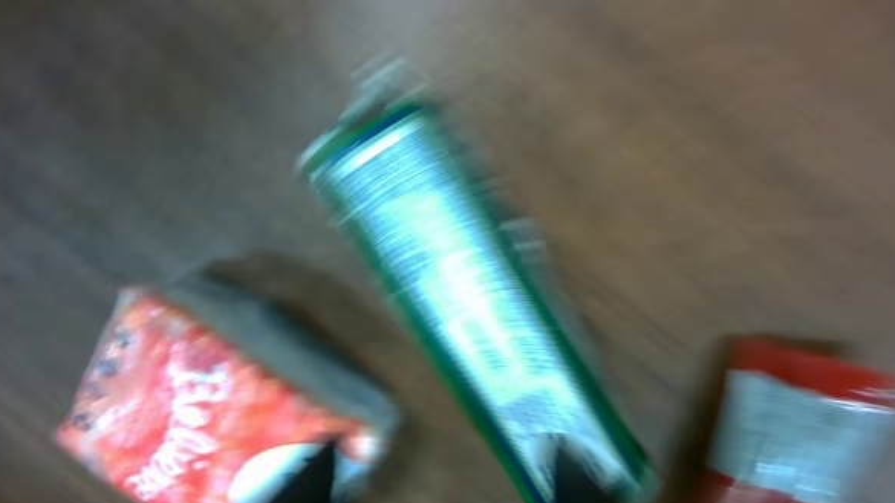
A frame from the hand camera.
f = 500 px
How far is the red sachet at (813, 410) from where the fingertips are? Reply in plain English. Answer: Straight-line range from the fingertips to the red sachet at (813, 410): 95 millimetres.
